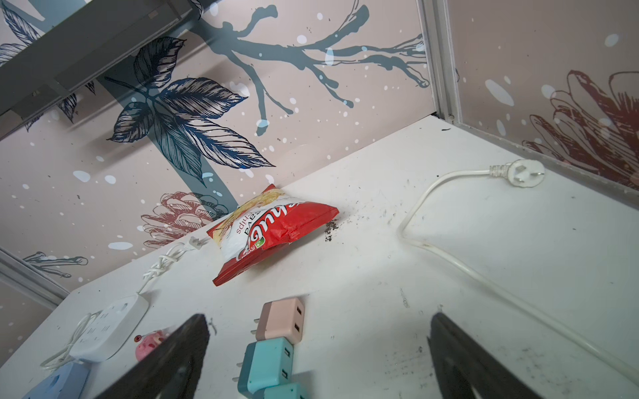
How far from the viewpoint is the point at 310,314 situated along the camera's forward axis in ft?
0.871

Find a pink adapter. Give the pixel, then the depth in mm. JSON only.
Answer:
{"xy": [281, 323], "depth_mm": 242}

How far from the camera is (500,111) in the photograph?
393 millimetres

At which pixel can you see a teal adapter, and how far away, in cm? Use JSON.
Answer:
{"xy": [266, 364], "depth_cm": 21.5}

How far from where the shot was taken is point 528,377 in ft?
0.509

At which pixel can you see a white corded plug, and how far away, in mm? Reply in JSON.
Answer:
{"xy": [518, 171], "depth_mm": 264}

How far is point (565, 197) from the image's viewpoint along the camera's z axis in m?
0.236

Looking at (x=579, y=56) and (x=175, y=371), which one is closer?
(x=175, y=371)

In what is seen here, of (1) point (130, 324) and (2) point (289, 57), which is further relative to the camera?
(2) point (289, 57)

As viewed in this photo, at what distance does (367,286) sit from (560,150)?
33.3cm

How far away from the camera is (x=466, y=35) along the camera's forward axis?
39.5 cm

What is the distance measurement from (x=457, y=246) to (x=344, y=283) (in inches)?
5.28

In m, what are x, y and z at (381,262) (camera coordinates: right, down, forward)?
(0.077, 0.077, 0.277)

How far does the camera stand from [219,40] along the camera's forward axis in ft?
1.483

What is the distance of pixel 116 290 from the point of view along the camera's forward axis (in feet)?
1.779

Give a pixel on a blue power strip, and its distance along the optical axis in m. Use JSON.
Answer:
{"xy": [58, 383], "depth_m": 0.325}

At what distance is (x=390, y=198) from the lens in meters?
0.358

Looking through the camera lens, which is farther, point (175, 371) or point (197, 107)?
point (197, 107)

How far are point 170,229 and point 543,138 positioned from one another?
832 mm

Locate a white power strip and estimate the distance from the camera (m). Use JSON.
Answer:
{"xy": [110, 328], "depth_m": 0.373}

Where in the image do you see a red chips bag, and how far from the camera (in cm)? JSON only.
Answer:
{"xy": [273, 231], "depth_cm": 31.0}

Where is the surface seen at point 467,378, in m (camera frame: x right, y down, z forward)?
(0.046, 0.053, 0.070)

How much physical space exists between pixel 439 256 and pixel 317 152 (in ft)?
1.284
